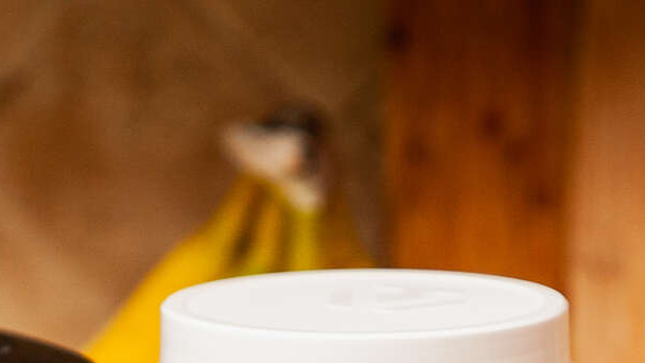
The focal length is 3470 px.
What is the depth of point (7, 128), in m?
1.337
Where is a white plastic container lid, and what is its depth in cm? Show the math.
Position in the image: (369, 346)
Edges: (162, 342), (568, 353)
Apparent size = √((568 - 162)² + (353 - 342)²) = 406 px
Actual size ≈ 11.1 cm
Distance = focal length × actual size / apparent size = 3470 × 11.1 / 406 = 94.9 cm
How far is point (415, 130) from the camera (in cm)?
131.5
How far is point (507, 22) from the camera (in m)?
1.311
